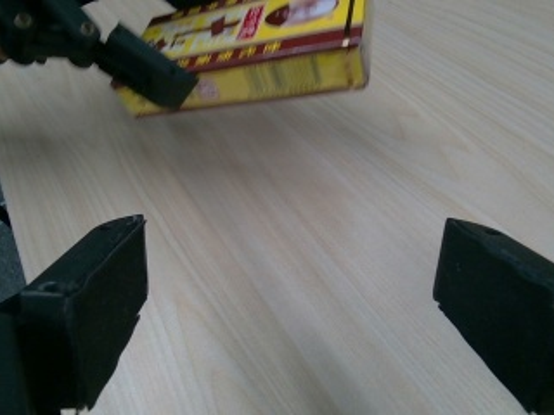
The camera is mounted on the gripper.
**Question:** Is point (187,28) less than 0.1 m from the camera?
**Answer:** No.

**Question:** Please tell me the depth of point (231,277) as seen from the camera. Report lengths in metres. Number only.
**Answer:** 0.197

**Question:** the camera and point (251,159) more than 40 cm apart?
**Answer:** No.

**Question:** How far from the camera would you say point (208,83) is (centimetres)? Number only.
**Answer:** 16.7

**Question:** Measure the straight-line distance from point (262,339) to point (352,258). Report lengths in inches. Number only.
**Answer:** 2.4

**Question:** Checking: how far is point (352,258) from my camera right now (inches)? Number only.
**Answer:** 7.8

